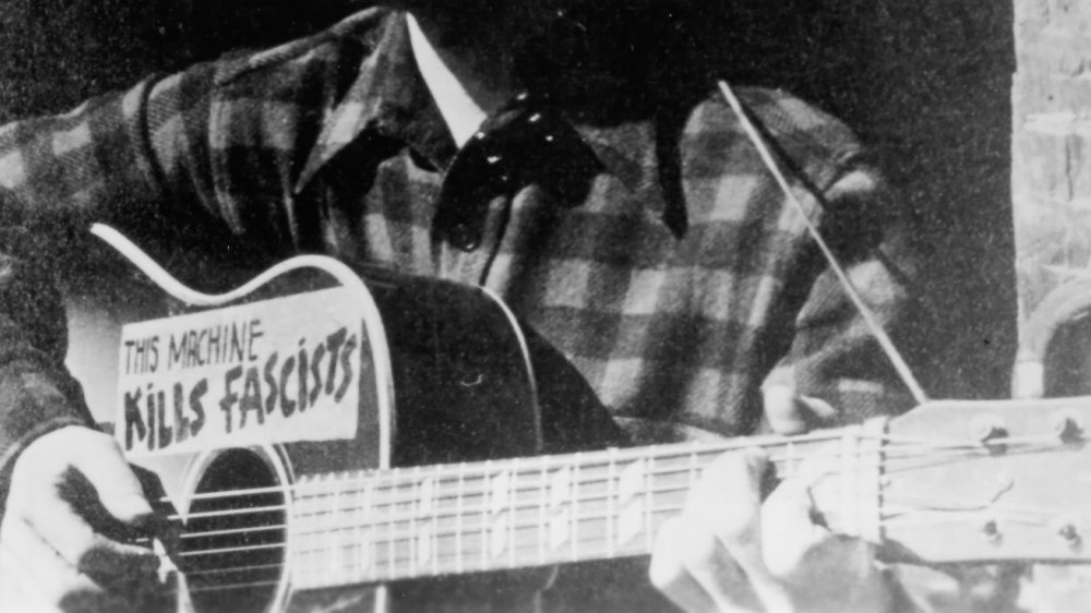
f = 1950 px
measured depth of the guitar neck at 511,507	1.38 meters
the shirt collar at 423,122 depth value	1.57 meters
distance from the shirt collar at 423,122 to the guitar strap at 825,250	0.36 meters
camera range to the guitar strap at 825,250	1.40 meters
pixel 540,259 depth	1.52 meters
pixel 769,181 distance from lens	1.45 meters
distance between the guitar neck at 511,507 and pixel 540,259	0.23 meters
